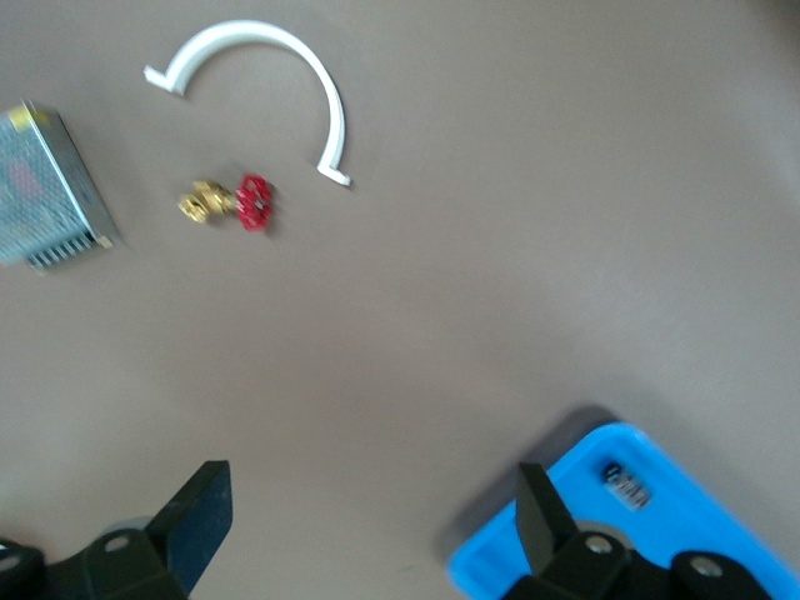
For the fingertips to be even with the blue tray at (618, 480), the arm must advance 33.0 centimeters.
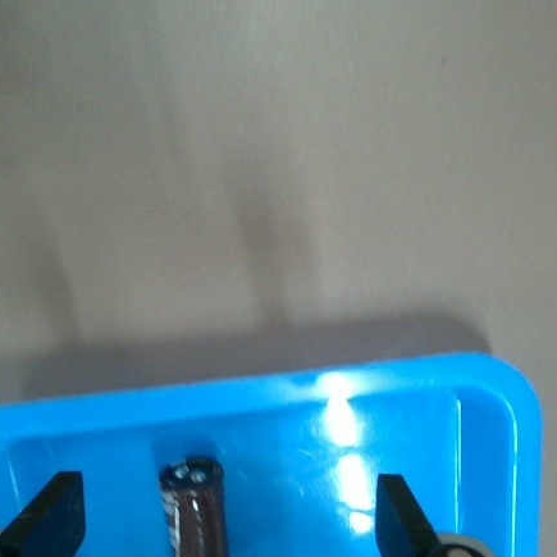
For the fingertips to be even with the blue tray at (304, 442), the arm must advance 7.5 centimeters.
